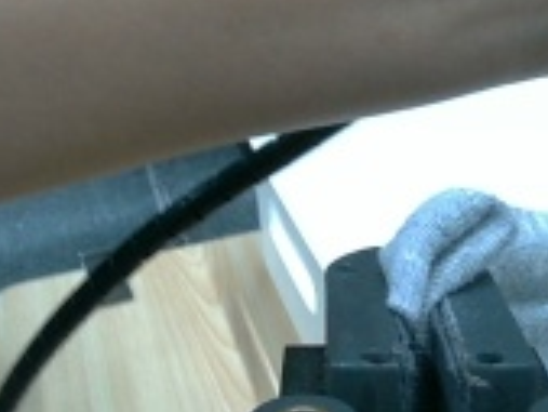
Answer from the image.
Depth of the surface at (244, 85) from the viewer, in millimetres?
Around 166 millimetres
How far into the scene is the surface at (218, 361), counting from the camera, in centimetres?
Around 38 centimetres
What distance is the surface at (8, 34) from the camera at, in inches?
Around 6 inches
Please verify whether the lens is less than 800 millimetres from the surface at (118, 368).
Yes
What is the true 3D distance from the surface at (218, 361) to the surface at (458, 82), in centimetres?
Around 24 centimetres
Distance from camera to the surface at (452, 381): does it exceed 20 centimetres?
No
